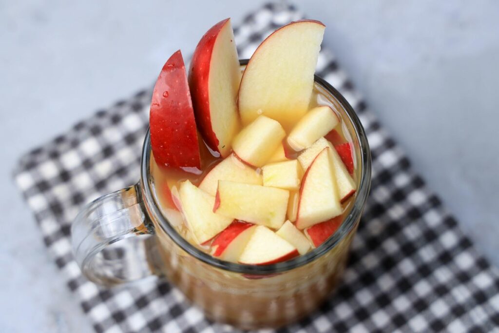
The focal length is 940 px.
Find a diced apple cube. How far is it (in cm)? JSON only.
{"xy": [318, 192], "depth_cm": 35.8}
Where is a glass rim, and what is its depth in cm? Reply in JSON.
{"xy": [297, 259], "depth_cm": 34.9}
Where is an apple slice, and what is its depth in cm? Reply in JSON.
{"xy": [216, 86], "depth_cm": 35.8}
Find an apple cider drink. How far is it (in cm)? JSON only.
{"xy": [252, 173], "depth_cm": 37.1}
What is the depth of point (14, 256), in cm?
47.2
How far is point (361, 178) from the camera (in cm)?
36.4
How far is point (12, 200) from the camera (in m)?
0.489
